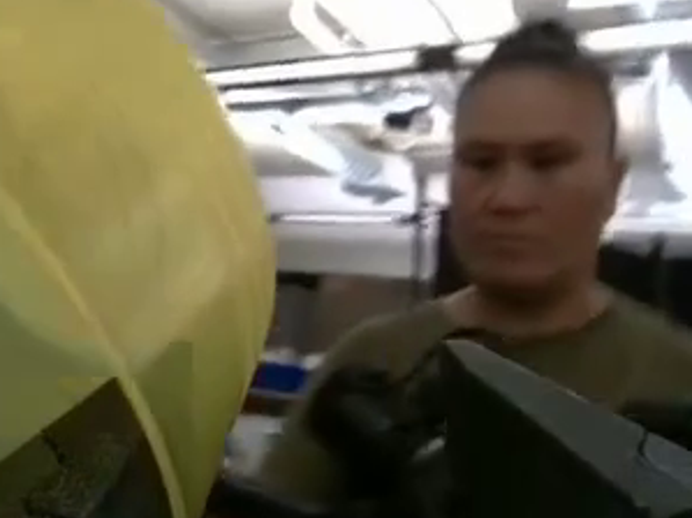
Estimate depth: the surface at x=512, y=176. approx. 0.644 m
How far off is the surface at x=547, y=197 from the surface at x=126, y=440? approx. 0.608 m
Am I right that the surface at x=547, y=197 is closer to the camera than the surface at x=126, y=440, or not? no
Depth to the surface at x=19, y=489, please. approx. 0.063 m
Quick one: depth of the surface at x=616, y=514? approx. 0.068 m
